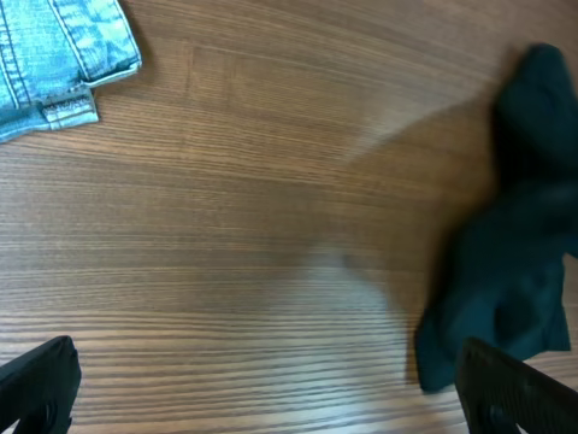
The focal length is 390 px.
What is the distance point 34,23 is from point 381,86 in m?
0.30

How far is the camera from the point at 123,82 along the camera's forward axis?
29.5 cm

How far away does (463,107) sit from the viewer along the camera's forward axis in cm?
44.7

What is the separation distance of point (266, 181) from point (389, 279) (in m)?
0.17

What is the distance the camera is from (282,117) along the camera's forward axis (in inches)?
13.91

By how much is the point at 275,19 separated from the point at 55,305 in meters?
0.30

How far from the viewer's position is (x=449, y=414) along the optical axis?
467 mm

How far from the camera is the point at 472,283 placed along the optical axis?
16.48 inches

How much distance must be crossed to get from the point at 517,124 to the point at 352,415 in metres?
0.37

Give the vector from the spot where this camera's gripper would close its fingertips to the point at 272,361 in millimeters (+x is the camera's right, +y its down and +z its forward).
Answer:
(-10, 100, 268)

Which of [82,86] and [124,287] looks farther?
[124,287]

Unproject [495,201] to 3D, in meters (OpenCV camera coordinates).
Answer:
(0.243, -0.018, 0.472)

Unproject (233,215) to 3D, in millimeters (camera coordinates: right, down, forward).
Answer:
(-49, -2, 338)

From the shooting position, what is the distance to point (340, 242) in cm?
38.7

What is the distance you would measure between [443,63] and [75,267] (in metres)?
0.41

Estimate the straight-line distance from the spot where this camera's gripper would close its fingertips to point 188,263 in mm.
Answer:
242

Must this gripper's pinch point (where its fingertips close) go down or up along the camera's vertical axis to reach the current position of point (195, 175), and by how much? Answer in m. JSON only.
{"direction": "up", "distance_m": 0.068}

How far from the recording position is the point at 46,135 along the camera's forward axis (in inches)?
10.78

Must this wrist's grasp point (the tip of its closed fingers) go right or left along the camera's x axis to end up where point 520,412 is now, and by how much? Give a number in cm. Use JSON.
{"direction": "right", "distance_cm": 4.9}

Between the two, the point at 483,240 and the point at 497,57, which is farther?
the point at 497,57

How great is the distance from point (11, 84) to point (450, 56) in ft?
1.36

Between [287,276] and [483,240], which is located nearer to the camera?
[287,276]

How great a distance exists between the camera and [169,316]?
31.9 centimetres

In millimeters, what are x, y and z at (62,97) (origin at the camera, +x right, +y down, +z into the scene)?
(-158, -83, 263)

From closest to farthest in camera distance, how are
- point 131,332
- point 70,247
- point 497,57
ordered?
point 70,247, point 131,332, point 497,57

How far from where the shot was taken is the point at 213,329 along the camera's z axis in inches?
13.26

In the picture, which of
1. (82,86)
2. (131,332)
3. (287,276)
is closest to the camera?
(82,86)
